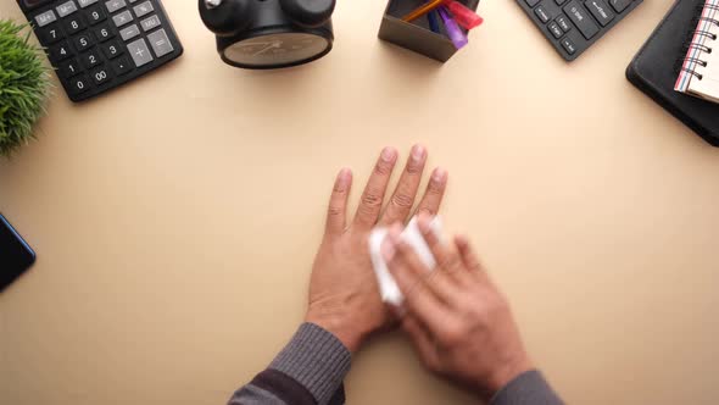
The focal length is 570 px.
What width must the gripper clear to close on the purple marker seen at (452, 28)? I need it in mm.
11 mm
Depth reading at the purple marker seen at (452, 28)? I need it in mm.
514 mm
